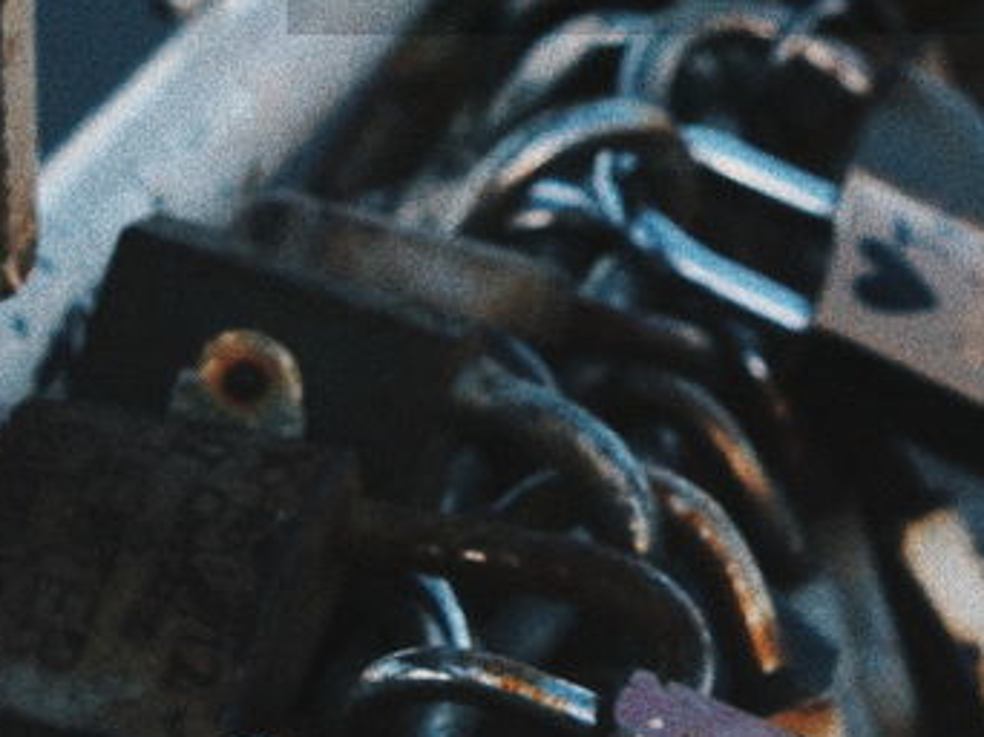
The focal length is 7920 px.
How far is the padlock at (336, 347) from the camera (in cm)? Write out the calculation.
Endpoints: (86, 317), (459, 440)
Real size ≈ 5.1 cm
Size in the image = √((459 - 86)² + (440 - 317)²) = 393 px
Depth = focal length · real size / size in the image = 7920 · 5.1 / 393 = 102.8 cm
